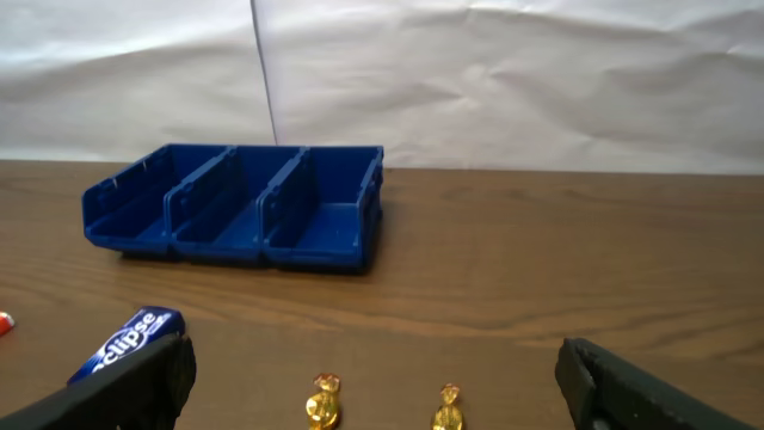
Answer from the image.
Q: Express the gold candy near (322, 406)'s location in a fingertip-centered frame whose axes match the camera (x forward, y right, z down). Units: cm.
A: (16.0, -3.8, 9.4)
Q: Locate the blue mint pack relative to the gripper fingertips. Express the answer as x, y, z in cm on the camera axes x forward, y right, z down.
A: (21.4, -17.9, 5.3)
